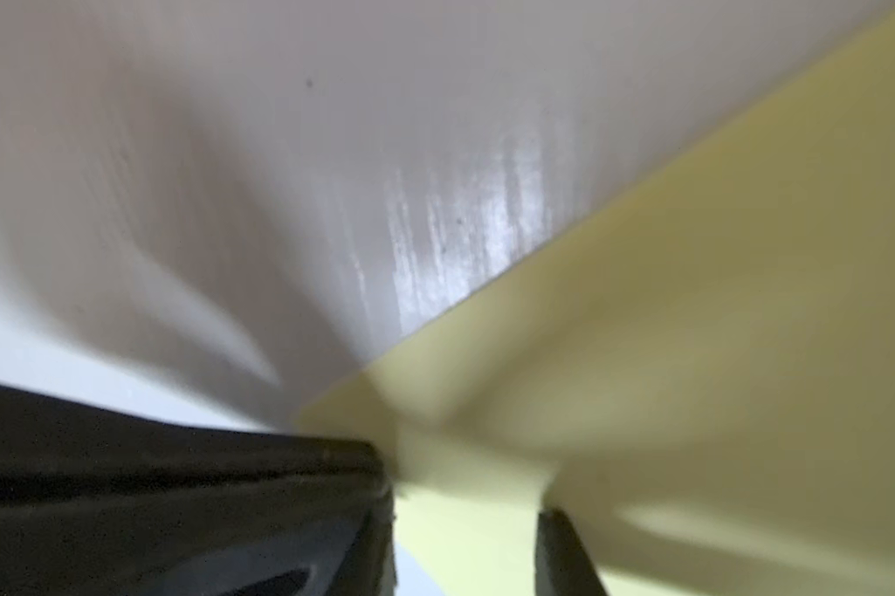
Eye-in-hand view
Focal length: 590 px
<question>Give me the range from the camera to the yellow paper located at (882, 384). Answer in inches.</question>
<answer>Approximately 2.5 inches.</answer>
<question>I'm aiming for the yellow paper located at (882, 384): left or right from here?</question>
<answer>Right.</answer>
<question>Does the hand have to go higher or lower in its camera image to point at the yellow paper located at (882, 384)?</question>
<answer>Up.</answer>
